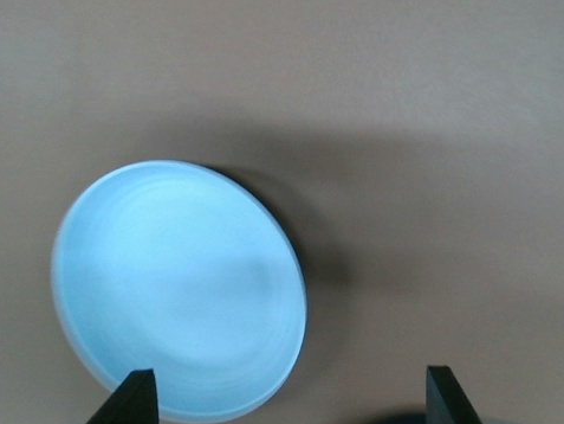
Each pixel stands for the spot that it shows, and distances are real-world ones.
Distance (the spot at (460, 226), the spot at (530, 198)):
0.049 m
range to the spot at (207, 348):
0.372 m
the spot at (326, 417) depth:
0.359 m
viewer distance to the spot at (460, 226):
0.307 m
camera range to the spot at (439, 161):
0.303 m
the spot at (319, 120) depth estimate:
0.320 m
